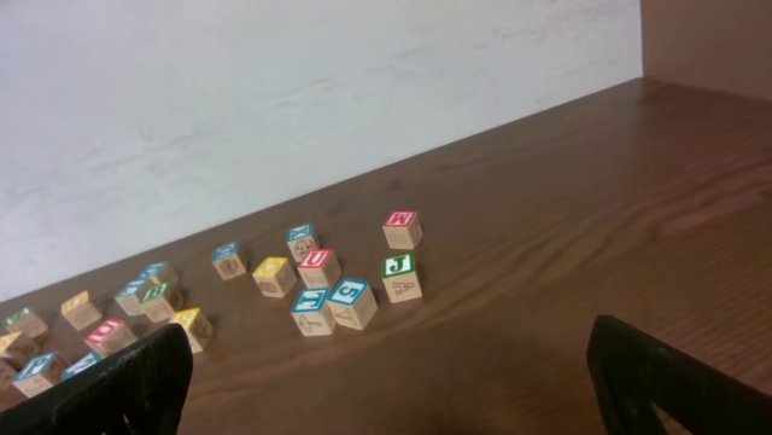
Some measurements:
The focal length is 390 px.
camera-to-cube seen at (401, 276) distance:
34 centimetres
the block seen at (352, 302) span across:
4 centimetres
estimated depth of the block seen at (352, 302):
33 centimetres
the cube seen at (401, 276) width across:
3 centimetres
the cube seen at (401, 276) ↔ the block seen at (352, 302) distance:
5 centimetres
